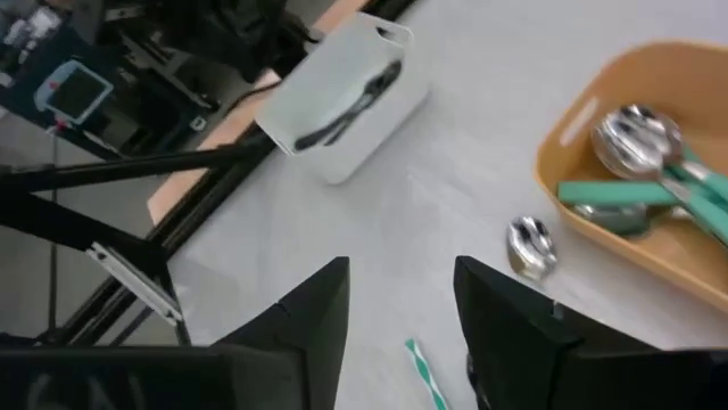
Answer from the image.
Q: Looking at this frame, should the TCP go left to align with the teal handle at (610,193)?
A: no
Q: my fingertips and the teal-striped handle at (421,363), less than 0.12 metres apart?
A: no
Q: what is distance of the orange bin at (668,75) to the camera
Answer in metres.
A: 0.271 metres
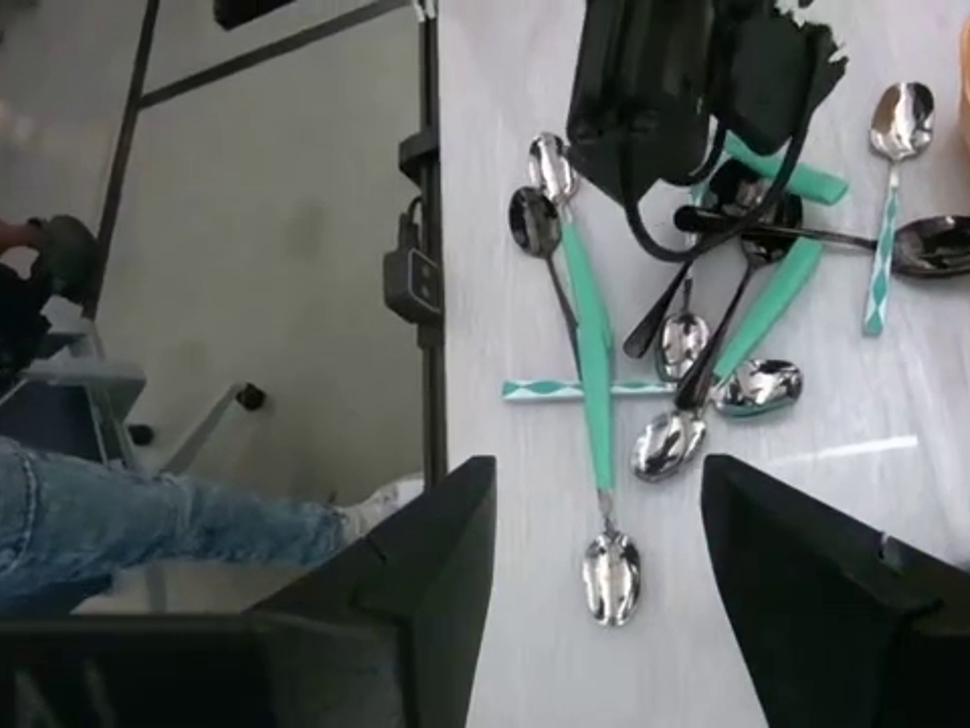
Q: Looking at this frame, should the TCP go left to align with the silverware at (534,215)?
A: yes
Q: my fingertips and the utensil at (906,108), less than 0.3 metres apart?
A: no
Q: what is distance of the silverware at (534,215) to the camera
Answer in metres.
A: 0.505 metres
